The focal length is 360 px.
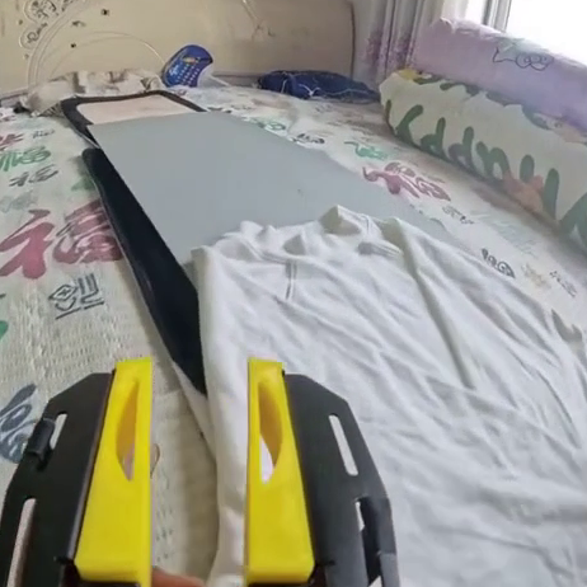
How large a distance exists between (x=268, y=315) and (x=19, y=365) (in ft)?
1.06

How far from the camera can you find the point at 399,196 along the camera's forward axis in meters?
0.94

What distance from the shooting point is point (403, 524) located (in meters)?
0.28

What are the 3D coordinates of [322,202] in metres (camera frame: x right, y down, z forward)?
(0.066, -0.197, 0.780)

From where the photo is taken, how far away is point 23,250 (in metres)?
0.52

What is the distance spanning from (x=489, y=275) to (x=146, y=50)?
7.793ft

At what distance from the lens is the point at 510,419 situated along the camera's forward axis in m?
0.39

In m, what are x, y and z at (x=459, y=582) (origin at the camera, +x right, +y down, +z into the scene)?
(0.171, 0.246, 0.244)

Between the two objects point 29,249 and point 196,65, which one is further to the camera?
point 196,65

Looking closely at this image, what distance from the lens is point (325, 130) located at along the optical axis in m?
1.46

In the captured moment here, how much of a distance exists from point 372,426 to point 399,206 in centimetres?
63.3

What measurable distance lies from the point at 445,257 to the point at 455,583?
51.5 centimetres

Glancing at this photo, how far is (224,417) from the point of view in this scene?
0.32m

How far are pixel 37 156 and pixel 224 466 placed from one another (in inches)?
45.98

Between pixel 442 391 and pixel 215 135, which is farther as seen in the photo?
pixel 215 135

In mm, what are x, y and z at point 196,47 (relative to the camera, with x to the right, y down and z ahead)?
(-537, -1673, 2058)

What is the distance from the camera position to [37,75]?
1.61 m

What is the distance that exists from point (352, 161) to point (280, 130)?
38.2cm

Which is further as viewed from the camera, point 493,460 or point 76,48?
point 76,48

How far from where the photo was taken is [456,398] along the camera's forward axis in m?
0.41

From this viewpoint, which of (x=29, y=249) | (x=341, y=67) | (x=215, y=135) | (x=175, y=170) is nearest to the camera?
(x=29, y=249)

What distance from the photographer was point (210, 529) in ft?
0.82

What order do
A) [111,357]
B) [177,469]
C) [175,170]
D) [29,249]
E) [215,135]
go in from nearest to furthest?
[177,469], [111,357], [29,249], [175,170], [215,135]
